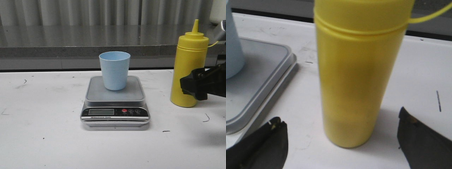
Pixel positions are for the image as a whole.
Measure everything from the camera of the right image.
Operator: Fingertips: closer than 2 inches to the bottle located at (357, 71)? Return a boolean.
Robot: true
